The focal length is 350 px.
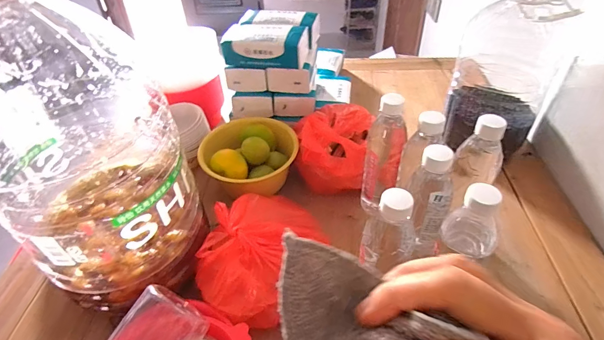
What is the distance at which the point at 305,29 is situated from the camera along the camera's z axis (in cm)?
70.2

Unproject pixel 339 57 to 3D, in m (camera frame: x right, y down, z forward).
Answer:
(0.103, -0.312, 0.978)

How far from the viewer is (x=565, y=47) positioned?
0.671 m

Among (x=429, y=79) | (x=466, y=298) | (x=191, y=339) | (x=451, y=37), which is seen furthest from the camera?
(x=451, y=37)

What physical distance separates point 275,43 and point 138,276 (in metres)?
0.467

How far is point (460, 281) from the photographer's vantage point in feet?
0.525

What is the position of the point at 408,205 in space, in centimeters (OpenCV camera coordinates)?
(10.8, 3.6, 36.9)

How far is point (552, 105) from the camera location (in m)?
0.706

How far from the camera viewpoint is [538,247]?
22.72 inches

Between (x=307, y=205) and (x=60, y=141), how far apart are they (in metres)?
0.424

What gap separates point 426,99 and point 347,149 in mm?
389

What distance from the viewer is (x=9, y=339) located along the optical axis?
1.681 feet

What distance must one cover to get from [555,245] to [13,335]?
2.748ft

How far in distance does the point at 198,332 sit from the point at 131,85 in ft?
1.301

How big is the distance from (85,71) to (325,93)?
515mm

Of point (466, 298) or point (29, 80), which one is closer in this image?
point (466, 298)

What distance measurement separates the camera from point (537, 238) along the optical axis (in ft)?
1.923

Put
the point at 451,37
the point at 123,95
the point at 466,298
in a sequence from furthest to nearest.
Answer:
the point at 451,37
the point at 123,95
the point at 466,298

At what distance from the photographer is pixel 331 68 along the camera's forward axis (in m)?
0.941

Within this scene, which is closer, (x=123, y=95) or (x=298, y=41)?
(x=123, y=95)

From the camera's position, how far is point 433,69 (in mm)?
1027

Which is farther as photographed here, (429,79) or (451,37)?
(451,37)

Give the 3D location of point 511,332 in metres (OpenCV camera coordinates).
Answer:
(0.086, 0.067, 0.151)
